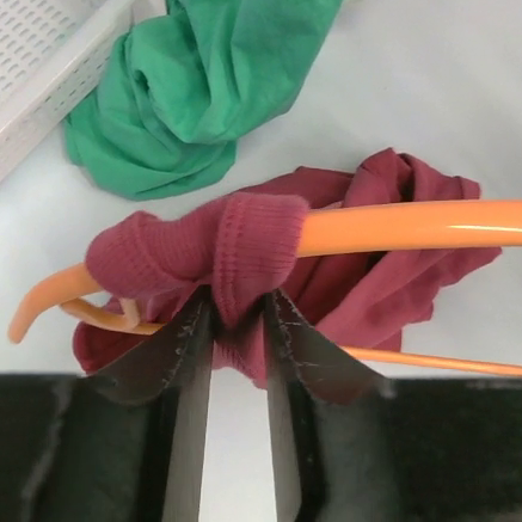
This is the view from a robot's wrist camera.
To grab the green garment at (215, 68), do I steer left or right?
Left

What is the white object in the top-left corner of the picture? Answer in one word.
Basket

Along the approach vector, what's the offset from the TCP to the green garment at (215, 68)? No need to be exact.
Roughly 20 cm

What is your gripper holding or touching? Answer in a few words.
Dark red ribbed fabric

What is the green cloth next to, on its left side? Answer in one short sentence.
The green cloth is next to a white plastic container with holes.

